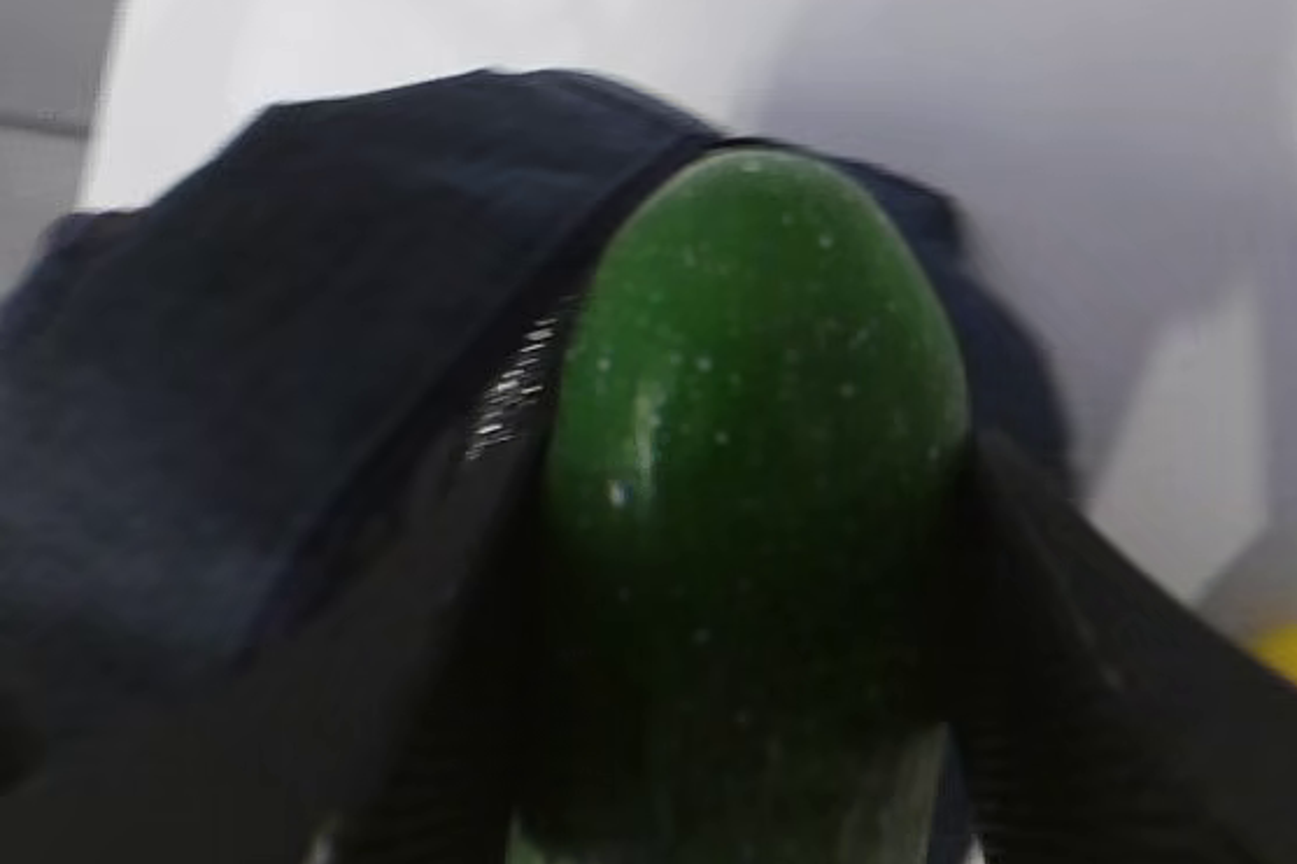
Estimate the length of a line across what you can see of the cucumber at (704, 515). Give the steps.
Real span ≈ 3.6 cm
Edge pixels: (544, 501), (943, 537)
Apparent span = sqrt((943 - 544)^2 + (537 - 501)^2) = 401 px
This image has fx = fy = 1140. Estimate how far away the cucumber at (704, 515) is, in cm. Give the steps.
Depth = focal length * real span / apparent span = 1140 * 3.6 / 401 = 10.2 cm
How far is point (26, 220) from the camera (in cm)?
82.4
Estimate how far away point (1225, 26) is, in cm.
29.5
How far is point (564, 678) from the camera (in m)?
0.10
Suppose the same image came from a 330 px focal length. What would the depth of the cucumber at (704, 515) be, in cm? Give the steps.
Depth = focal length * real span / apparent span = 330 * 3.6 / 401 = 3.0 cm
